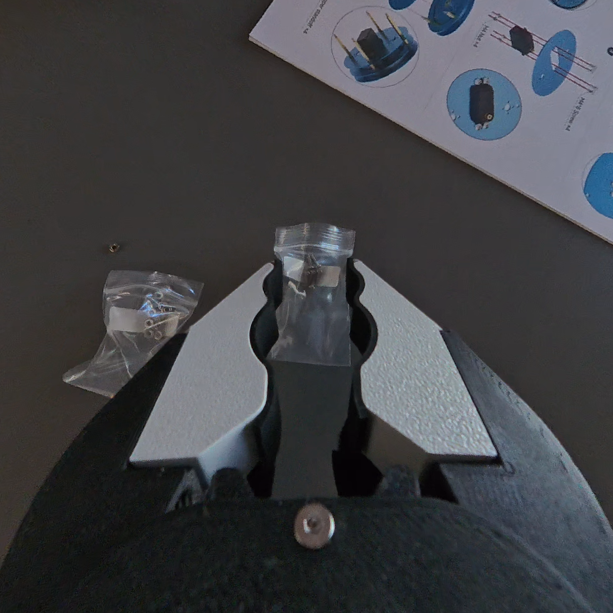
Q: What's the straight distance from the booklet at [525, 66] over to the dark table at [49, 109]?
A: 242 mm.
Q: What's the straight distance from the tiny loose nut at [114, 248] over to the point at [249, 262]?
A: 62 mm.
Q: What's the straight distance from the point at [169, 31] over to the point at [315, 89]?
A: 79 mm.
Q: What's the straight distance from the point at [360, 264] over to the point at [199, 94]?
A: 121 mm.
